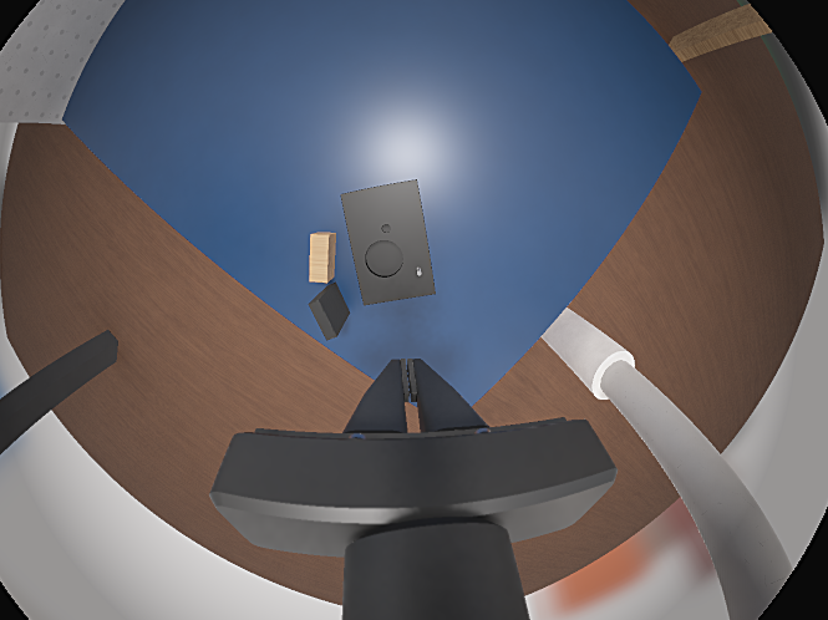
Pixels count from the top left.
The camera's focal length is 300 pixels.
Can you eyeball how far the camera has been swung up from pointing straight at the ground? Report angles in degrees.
19

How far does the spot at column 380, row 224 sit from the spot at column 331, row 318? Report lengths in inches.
4.6

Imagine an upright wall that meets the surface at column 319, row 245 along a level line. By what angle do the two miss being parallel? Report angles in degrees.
90

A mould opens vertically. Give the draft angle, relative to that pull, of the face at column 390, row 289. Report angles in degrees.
90

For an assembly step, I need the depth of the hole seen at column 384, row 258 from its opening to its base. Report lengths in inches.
0.4

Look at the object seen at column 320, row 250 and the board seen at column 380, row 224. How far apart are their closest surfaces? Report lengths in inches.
0.7

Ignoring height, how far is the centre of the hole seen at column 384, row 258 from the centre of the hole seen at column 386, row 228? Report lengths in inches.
1.4

